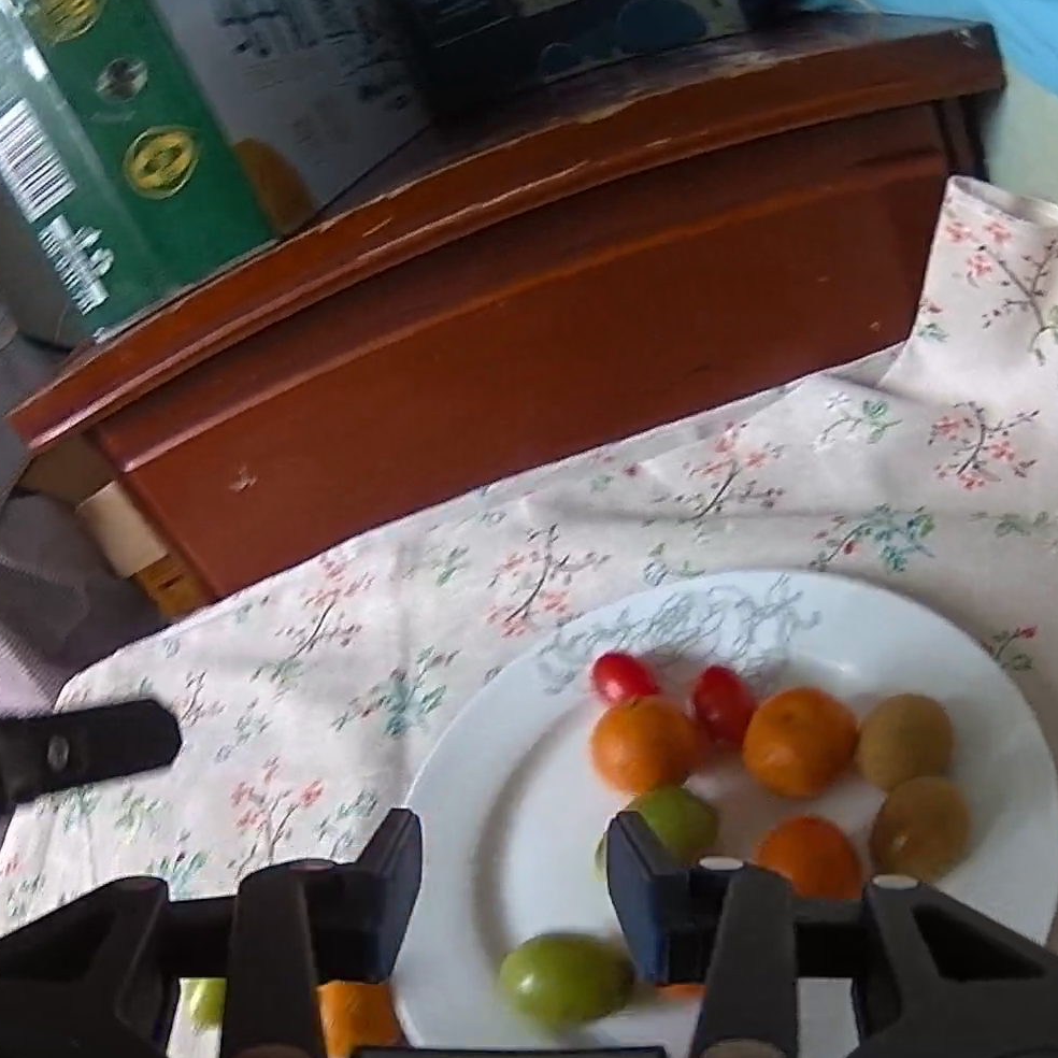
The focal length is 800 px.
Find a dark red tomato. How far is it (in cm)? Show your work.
Pixel: (723, 701)
Opposite edges: (709, 735), (735, 671)
Span in the image = √((735 − 709)² + (735 − 671)²) = 69 px
Actual span ≈ 2.2 cm
Distance = focal length × actual span / span in the image = 800 × 2.2 / 69 = 25.5 cm
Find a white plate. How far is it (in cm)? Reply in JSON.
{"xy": [514, 809], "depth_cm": 26.4}
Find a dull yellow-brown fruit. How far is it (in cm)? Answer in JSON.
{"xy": [920, 832], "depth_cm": 17.9}
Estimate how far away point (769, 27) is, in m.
0.343
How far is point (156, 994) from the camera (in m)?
0.072
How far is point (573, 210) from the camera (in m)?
0.294
